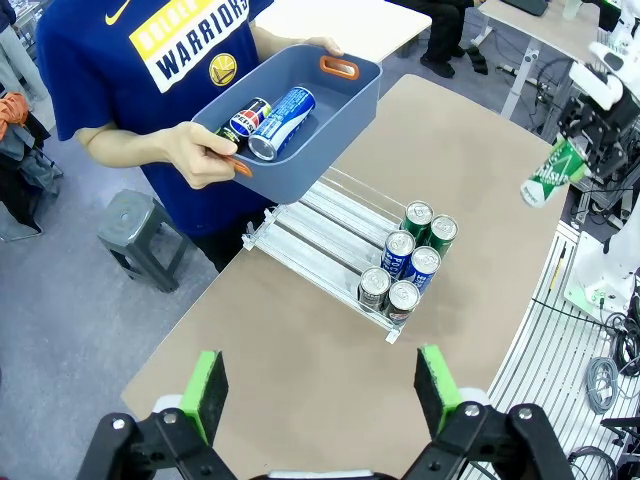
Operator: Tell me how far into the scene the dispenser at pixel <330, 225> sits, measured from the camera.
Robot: About 0.791 metres.
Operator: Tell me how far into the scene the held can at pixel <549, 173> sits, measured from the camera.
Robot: About 0.490 metres.
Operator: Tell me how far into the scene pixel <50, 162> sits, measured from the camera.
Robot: About 1.901 metres.
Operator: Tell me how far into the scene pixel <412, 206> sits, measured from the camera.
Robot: About 0.646 metres.
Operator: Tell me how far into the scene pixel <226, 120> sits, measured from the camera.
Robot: About 0.537 metres.
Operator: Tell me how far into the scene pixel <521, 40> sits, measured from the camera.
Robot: About 2.672 metres.
